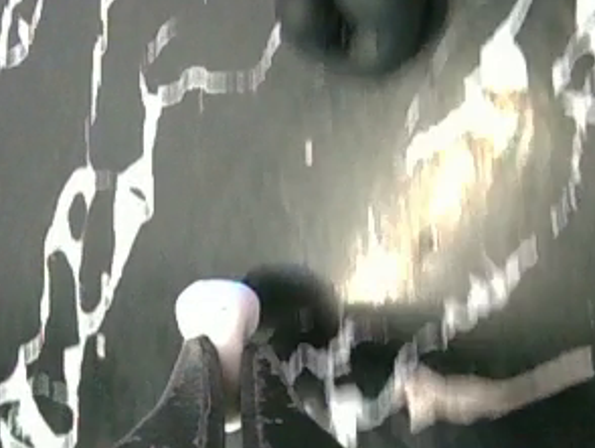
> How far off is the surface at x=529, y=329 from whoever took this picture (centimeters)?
13 centimeters
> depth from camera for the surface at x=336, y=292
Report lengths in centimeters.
15 centimeters
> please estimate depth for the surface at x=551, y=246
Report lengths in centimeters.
13 centimeters
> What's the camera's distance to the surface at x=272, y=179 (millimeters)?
158 millimeters
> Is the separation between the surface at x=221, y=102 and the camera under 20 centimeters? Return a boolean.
true
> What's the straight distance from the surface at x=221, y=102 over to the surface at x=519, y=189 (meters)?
0.06 meters
